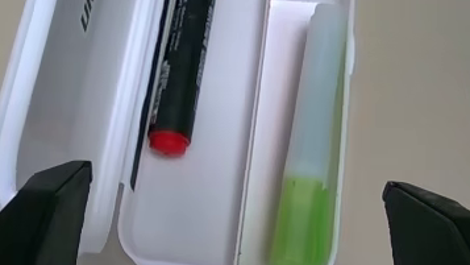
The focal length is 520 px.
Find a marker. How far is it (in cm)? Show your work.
Position in the image: (186, 24)
Opposite edges: (170, 28), (209, 35)
Apparent span = √((209 - 170)² + (35 - 28)²) = 40 px
Actual span ≈ 1.8 cm
Depth = focal length × actual span / apparent span = 520 × 1.8 / 40 = 23.4 cm
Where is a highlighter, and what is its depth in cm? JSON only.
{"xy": [310, 143], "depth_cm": 20.3}
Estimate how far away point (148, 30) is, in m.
0.233
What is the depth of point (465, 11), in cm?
23.6
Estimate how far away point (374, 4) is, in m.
0.243
